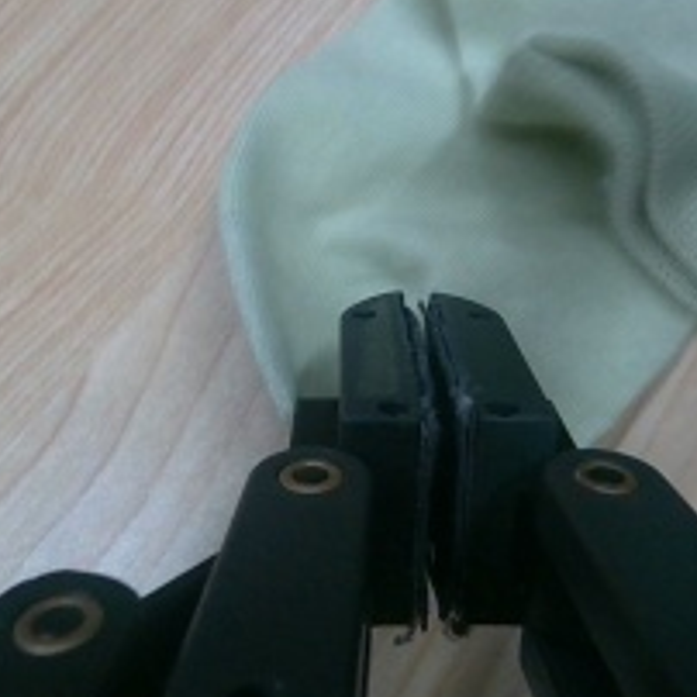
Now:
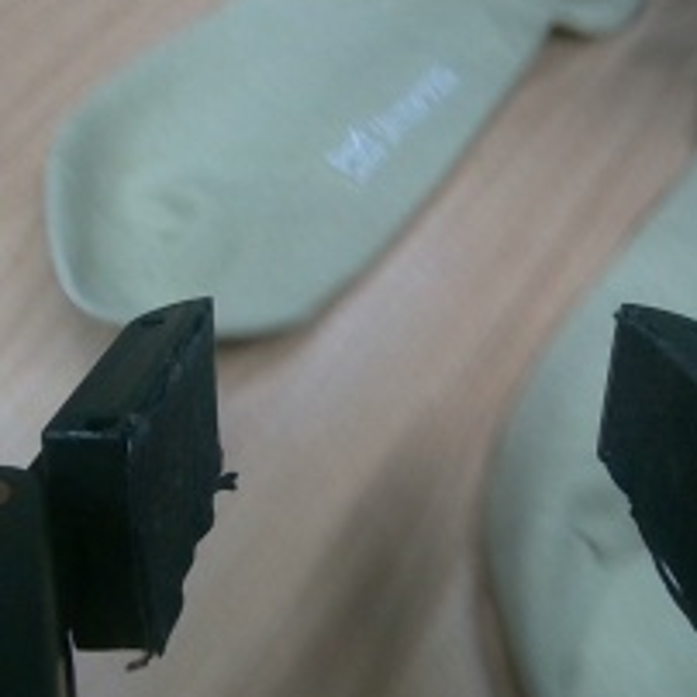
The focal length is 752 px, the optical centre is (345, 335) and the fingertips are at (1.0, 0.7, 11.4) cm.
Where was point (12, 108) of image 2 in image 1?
[125, 142]
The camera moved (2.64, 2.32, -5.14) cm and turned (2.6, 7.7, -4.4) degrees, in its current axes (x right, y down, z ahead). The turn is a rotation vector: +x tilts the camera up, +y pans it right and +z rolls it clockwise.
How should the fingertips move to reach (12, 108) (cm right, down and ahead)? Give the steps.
Same point in image 1: (125, 142)
Lens distortion: small
Corrected for the turn = (125, 142) rotated by (-2.6, -7.7, 4.4) degrees = (29, 149)
Shift in y = 149 - 108 = 41 px
Pixels from centre = 149 - 335 = -186 px
Depth = (focal length * move down - pixels from centre * move ahead) / shift = (752 * 2.32 - (-186) * (-5.14)) / 41 = (1744.64 - 956.04) / 41 = 788.6 / 41 = 19.2 cm
Right of the camera = (x - centre x) * depth / focal length = (12 - 345) * 19.2 / 752 = -8.5 cm
Down from the camera = (y - centre y) * depth / focal length = (108 - 335) * 19.2 / 752 = -5.8 cm
Offset = (right, down, depth) - fingertips = (-8.5, -5.8, 19.2) - (1.0, 0.7, 11.4) = (-9.5, -6.5, 7.8) cm
Between the fingers? no
